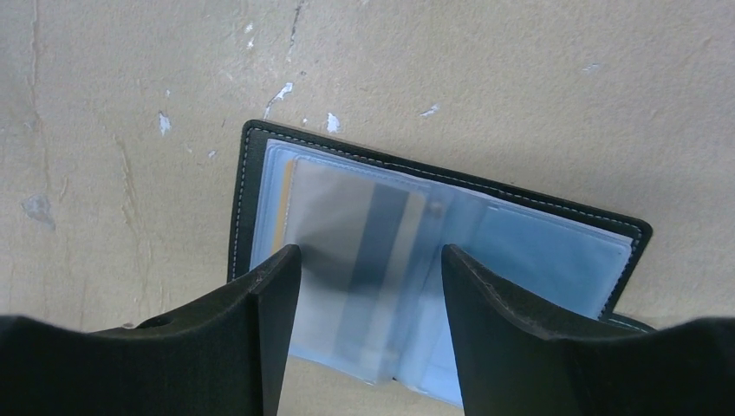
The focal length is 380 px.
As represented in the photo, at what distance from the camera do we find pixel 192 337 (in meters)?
0.06

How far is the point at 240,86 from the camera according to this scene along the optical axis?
0.14m

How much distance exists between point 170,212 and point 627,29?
189 millimetres

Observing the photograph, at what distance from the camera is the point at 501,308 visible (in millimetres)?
85

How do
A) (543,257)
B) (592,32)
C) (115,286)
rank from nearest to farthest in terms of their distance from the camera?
(592,32) < (543,257) < (115,286)

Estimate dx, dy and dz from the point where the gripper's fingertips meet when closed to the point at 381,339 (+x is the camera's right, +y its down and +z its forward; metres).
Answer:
(0.005, 0.040, 0.015)

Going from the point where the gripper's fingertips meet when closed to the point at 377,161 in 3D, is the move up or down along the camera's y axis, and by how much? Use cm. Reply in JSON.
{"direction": "up", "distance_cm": 3.5}

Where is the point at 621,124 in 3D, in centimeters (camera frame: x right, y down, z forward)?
(8.5, -3.1, 12.9)

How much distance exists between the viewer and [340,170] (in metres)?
0.14

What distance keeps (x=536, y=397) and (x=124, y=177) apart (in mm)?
178

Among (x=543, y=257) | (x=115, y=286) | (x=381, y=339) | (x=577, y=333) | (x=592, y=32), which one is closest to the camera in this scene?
(x=577, y=333)

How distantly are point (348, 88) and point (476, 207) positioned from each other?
0.212 ft

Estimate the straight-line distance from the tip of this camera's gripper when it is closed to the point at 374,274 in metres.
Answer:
0.01

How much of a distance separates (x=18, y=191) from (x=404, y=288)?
0.610 ft

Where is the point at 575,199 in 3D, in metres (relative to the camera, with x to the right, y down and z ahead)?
(0.075, -0.006, 0.140)

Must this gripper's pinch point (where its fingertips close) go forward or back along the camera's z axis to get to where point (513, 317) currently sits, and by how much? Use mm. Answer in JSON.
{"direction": "back", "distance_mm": 71}

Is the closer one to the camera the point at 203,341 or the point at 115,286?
the point at 203,341

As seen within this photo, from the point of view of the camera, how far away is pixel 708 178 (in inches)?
5.15

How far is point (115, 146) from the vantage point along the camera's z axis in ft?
0.53

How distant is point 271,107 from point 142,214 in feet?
0.27

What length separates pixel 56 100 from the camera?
0.16 meters

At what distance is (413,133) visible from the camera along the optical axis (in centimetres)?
14.0

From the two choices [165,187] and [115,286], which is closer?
[165,187]

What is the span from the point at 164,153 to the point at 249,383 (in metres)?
0.11

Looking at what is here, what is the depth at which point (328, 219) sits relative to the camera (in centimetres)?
15.1

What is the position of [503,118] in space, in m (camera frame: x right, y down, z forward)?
(0.046, -0.034, 0.134)
